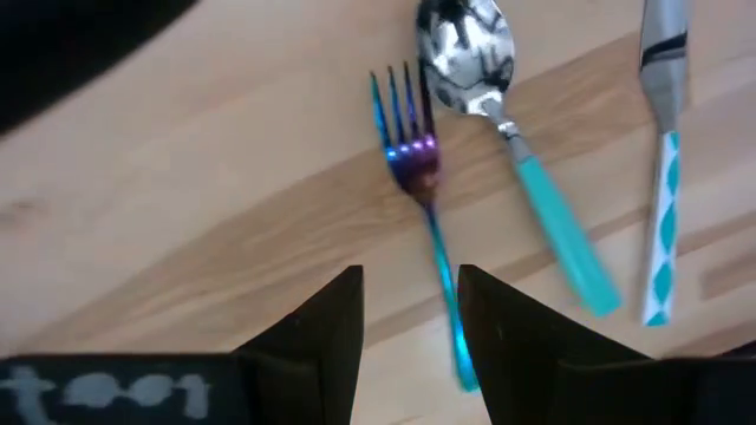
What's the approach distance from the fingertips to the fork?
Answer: roughly 89 mm
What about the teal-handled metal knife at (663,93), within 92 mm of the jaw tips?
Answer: no
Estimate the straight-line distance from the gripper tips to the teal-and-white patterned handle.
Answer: roughly 192 mm
